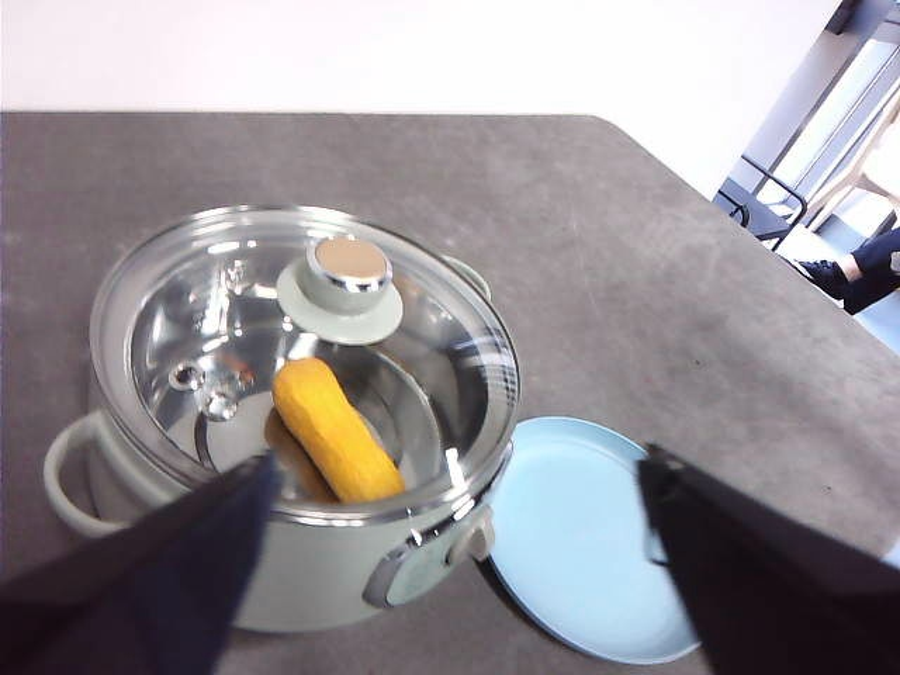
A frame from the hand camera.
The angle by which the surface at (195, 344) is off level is 68°.
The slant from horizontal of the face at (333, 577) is 85°.
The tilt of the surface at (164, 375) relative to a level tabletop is 66°.
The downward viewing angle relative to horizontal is 41°.
